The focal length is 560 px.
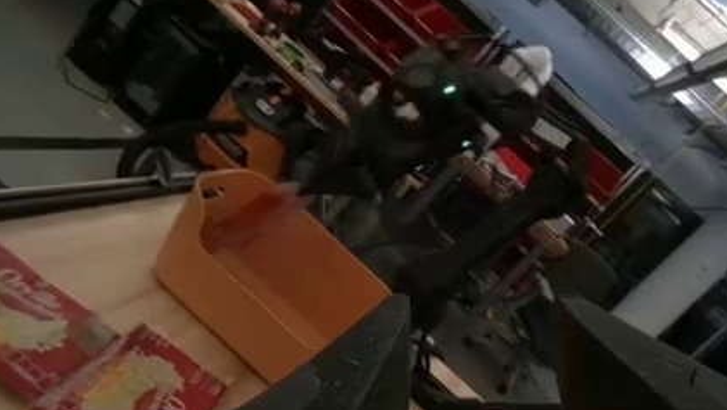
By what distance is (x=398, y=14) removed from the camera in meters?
4.142

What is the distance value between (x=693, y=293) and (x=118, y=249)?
17.225 feet

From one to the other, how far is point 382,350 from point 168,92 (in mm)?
3137

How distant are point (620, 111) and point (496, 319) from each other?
2341 mm

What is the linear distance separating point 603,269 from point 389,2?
242.2 centimetres

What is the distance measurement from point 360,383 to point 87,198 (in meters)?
0.682

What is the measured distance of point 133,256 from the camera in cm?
66.2

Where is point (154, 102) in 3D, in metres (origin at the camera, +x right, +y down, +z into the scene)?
(-1.057, -0.520, 3.046)

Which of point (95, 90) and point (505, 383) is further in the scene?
point (505, 383)

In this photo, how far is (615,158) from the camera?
456.1 centimetres

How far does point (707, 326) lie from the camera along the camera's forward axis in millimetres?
4711

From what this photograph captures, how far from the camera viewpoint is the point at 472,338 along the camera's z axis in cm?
359.9

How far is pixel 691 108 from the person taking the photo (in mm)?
4493

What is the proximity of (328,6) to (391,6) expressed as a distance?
1.472 ft

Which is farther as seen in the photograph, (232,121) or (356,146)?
(232,121)

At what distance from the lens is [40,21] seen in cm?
323.8

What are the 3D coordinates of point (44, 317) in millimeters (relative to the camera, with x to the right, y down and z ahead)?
(-263, 94, 497)

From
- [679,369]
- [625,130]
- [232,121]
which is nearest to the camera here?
[679,369]

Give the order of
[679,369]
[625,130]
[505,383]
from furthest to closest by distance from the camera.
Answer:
[625,130] → [505,383] → [679,369]

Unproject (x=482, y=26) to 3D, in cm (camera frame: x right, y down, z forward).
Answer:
(95.8, -141.9, 442.0)

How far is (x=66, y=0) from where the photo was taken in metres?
3.666

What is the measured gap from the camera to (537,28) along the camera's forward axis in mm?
4662

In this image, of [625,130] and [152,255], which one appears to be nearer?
[152,255]
